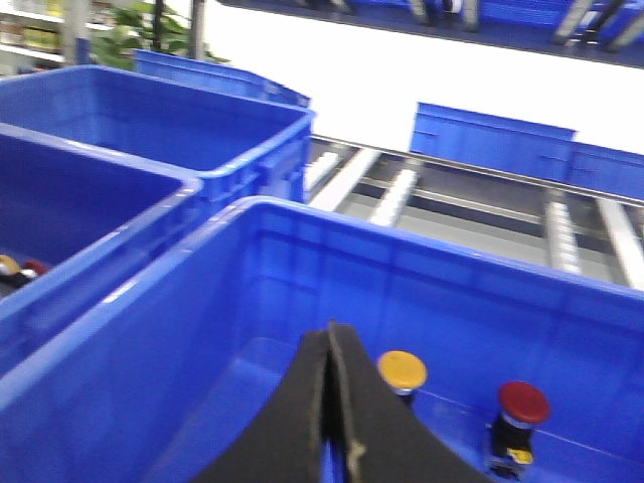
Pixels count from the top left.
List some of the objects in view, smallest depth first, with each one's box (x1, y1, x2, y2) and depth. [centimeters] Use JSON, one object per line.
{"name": "blue plastic bin", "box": [0, 197, 644, 483], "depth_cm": 34.5}
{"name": "black bottle with red cap", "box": [488, 381, 550, 480], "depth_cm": 36.7}
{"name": "black bottle with orange cap", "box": [377, 350, 428, 408], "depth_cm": 38.3}
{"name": "blue plastic bin", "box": [0, 125, 202, 375], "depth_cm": 51.4}
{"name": "blue plastic bin", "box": [0, 66, 313, 215], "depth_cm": 74.9}
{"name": "blue plastic bin", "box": [411, 104, 575, 181], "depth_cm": 110.4}
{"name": "blue plastic bin", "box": [565, 143, 644, 199], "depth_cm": 122.7}
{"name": "blue plastic bin", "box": [135, 49, 310, 108], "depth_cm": 139.4}

